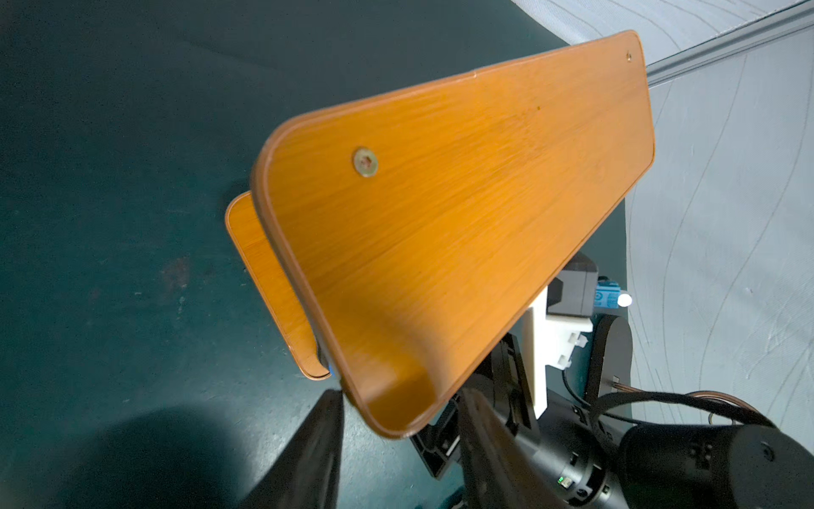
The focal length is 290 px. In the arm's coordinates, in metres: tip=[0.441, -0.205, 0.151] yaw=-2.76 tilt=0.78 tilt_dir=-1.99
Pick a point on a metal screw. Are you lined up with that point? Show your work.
Metal screw: pixel (366, 163)
Going straight down, the gripper lands at: (295, 329)
Gap right in the image ≈ -0.019 m (measured parallel to the ground, though from here the point appears right of the landing spot)
Gap up in the image ≈ 0.071 m
Image right, in the arm's axes = (cos(yaw), sin(yaw)) = (cos(-2.76), sin(-2.76)) = (-0.928, -0.372)
Image up, in the arm's axes = (-sin(yaw), cos(yaw)) = (0.372, -0.928)
Move = gap right * image right + gap up * image up = -0.019 * (-0.928, -0.372) + 0.071 * (0.372, -0.928) = (0.044, -0.059) m
New position = tip + move = (0.441, -0.205) + (0.044, -0.059) = (0.485, -0.264) m
Length of the move = sqrt(0.044^2 + (-0.059)^2) = 0.074 m
Lined up (within 0.02 m)? 0.074 >= 0.02, so no
